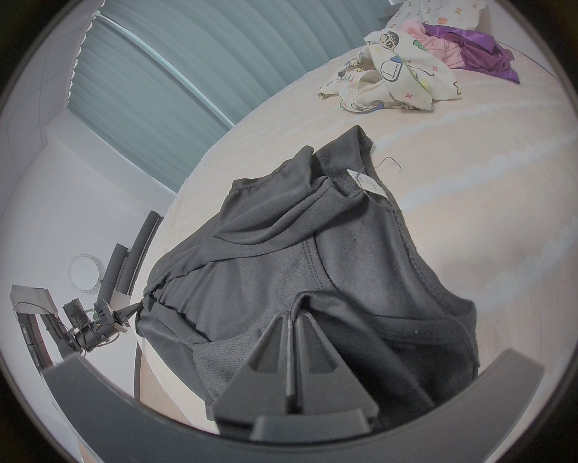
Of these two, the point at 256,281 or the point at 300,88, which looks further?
the point at 300,88

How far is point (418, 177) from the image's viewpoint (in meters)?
0.095

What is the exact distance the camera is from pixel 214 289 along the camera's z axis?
0.537 ft

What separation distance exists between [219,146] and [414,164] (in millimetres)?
1024

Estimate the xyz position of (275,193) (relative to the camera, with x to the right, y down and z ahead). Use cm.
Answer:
(-1.4, -4.0, 15.7)

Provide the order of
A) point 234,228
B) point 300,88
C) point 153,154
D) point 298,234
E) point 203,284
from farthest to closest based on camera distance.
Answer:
point 153,154 > point 300,88 > point 203,284 > point 234,228 > point 298,234

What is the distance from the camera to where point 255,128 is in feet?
1.629

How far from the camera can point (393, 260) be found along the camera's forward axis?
83mm

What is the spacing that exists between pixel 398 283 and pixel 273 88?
1.598 meters

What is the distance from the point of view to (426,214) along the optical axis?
8.2 cm

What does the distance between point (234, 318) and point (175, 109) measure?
6.378 feet

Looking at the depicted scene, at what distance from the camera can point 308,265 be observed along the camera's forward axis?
0.367ft

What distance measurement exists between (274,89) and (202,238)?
4.836ft

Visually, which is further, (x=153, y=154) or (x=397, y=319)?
(x=153, y=154)

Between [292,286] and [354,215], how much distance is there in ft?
0.231

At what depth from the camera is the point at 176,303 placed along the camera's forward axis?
7.83 inches

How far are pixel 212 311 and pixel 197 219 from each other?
0.269 meters

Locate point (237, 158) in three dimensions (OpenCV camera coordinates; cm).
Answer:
(-14.5, -20.6, 40.3)

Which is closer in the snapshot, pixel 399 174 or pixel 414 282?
pixel 414 282

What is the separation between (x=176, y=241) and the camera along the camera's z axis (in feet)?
1.272

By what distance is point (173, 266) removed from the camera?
25.8cm

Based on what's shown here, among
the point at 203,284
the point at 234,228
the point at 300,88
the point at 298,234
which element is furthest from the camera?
the point at 300,88

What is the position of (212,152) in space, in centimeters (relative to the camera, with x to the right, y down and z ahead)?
(-51.6, -53.4, 92.3)
